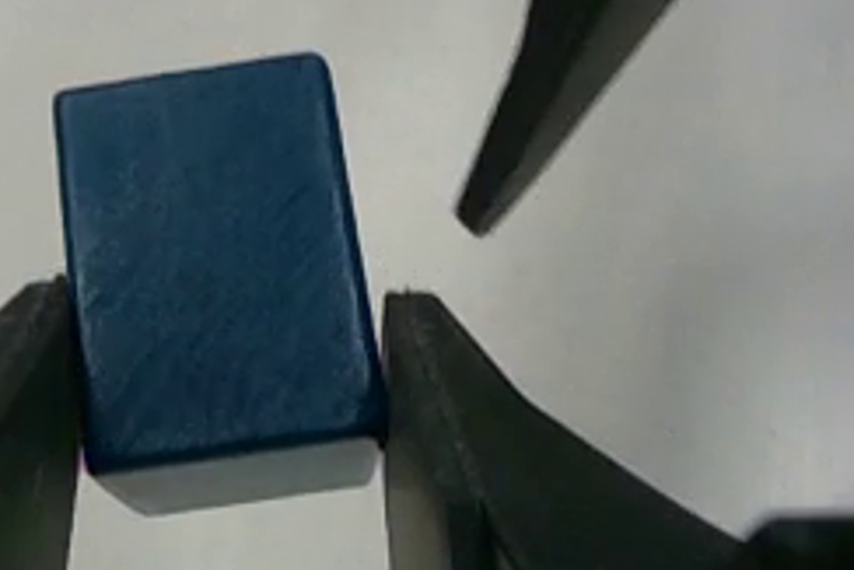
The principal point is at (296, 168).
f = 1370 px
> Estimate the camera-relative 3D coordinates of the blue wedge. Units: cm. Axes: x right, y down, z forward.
(-0.9, 0.7, 14.3)
